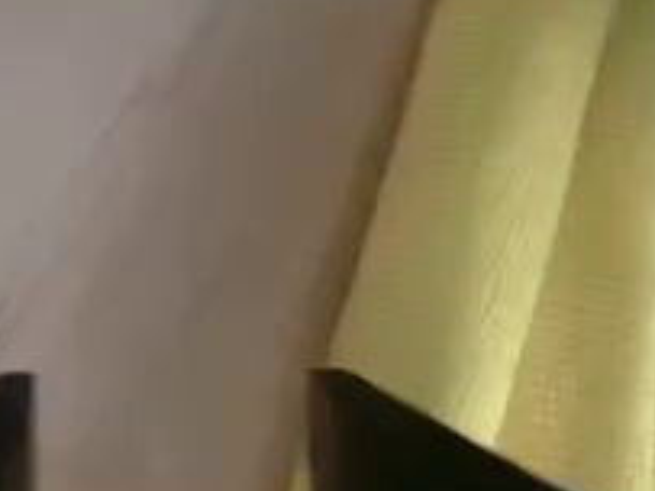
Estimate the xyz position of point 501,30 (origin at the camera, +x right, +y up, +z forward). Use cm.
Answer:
(3.0, 3.9, 20.0)

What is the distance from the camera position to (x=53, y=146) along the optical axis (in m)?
0.157

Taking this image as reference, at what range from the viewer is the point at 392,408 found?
0.320ft

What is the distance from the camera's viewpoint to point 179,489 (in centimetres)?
15.6

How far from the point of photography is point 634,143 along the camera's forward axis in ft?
0.680

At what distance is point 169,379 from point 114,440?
0.51 inches

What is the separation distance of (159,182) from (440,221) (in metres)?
0.049

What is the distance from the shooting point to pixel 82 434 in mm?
150

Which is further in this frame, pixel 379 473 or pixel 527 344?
pixel 527 344

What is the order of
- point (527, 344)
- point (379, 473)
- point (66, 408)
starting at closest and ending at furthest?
point (379, 473), point (66, 408), point (527, 344)

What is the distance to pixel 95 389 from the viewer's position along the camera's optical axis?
0.152 meters

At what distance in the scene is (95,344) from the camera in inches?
6.06

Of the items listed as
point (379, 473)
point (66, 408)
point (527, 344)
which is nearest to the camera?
point (379, 473)

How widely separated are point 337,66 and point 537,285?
0.166 ft

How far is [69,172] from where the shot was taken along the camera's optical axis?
0.516 ft

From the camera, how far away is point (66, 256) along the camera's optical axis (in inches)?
6.07

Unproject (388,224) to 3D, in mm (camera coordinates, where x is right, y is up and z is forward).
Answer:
(9, 4, 184)

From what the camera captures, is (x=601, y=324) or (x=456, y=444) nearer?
(x=456, y=444)

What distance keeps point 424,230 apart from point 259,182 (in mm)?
29

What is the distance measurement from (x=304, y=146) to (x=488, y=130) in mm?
33

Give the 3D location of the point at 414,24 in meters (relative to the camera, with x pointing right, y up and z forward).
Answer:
(0.015, 0.040, 0.198)

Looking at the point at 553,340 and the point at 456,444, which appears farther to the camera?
the point at 553,340
